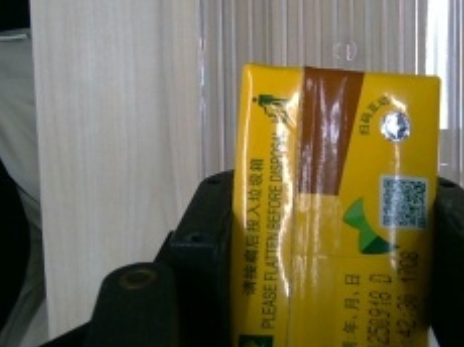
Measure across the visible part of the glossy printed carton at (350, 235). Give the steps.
Physical span ≈ 3.3 cm
Endpoints: (233, 232), (433, 238)
Span in pixels = sqrt((433 - 233)^2 + (238 - 232)^2) = 200 px
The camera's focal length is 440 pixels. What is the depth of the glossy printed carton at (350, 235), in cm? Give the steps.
Depth = focal length * physical span / span in pixels = 440 * 3.3 / 200 = 7.3 cm
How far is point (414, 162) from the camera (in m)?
0.072
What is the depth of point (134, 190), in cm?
26.6
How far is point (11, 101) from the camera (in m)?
0.345
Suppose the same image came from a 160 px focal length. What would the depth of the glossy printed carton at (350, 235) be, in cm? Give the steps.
Depth = focal length * physical span / span in pixels = 160 * 3.3 / 200 = 2.6 cm
